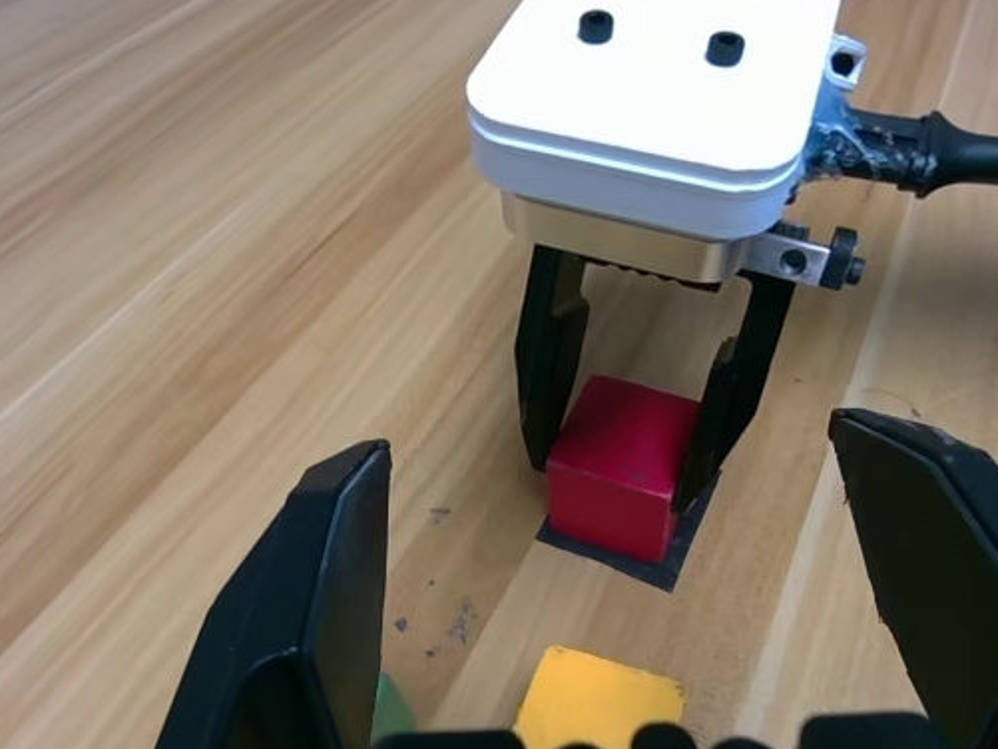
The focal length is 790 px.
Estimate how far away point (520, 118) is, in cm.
14.1
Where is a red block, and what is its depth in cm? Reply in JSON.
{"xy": [624, 463], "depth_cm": 25.3}
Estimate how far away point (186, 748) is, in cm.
6.8
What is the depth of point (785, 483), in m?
0.288
